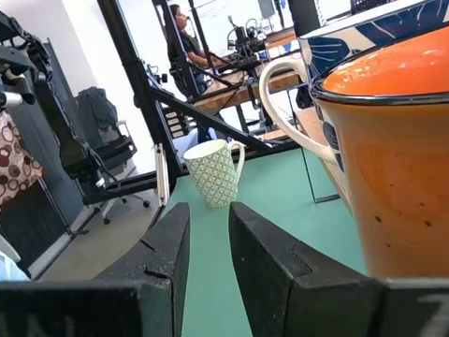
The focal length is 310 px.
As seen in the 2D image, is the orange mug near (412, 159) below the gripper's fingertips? No.
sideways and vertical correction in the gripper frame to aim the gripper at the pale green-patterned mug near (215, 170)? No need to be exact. Go 3cm to the right and 13cm down.
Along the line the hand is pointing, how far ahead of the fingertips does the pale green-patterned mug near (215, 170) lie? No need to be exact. Roughly 39cm ahead of the tips.
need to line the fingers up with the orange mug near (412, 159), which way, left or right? Right.
